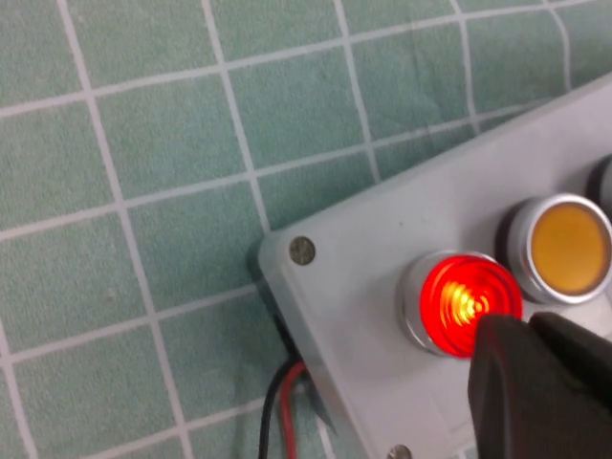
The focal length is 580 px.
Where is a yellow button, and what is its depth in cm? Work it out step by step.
Location: (570, 239)
Edge pixels: (570, 203), (570, 295)
Apparent span = 295 - 203 = 92 px
True span ≈ 2.4 cm
Distance from the camera = focal length * true span / apparent span = 580 * 2.4 / 92 = 15.1 cm
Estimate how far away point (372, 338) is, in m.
0.149
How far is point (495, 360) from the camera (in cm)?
10.0
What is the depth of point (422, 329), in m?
0.147
